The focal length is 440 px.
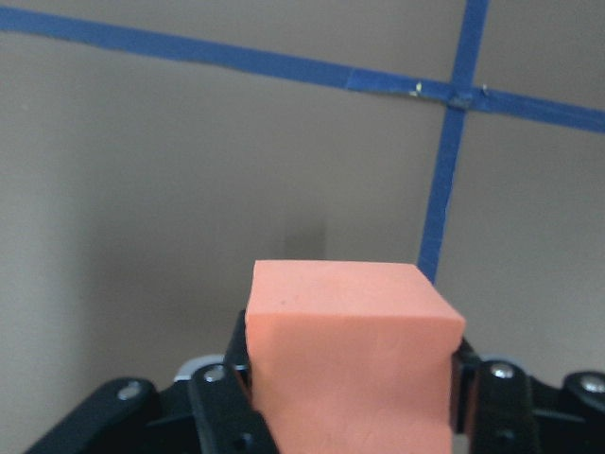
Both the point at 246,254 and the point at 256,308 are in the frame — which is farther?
the point at 246,254

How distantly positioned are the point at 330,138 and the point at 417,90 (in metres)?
0.048

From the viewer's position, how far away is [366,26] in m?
0.209

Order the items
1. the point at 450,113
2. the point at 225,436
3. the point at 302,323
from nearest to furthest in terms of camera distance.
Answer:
the point at 225,436
the point at 302,323
the point at 450,113

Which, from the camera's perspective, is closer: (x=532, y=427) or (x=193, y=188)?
(x=532, y=427)

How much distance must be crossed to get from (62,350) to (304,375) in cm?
15.9

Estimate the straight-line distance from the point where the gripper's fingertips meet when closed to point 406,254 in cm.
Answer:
7.8

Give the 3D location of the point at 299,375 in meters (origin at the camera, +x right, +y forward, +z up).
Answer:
(-0.003, 0.126, -0.043)

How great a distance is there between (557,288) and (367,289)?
0.455 feet

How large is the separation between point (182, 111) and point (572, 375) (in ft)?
0.610

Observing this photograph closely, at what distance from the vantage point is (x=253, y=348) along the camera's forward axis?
0.124 metres

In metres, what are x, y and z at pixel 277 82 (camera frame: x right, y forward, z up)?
(-0.016, 0.211, 0.068)

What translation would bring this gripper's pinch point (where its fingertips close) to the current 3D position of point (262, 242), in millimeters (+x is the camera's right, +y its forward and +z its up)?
(-35, 62, 30)

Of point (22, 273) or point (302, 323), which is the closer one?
point (302, 323)

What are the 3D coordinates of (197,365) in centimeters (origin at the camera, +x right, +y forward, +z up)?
(-2.9, 11.5, -3.6)

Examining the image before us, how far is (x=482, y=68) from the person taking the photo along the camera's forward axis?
213mm

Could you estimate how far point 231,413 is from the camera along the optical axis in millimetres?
89

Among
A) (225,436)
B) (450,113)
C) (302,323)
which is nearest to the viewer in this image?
(225,436)

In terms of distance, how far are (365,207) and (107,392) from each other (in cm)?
14.7

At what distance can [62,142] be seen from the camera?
8.30 inches

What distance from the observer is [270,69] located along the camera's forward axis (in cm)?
21.0

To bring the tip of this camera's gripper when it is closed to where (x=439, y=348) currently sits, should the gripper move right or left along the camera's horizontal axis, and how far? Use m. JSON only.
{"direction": "right", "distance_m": 0.025}

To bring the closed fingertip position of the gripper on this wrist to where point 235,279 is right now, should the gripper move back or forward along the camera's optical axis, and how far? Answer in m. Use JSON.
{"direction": "forward", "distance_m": 0.064}

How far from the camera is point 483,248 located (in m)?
0.225

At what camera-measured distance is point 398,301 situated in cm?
13.6

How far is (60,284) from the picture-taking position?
0.721 feet

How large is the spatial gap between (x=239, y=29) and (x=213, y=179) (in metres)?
0.071
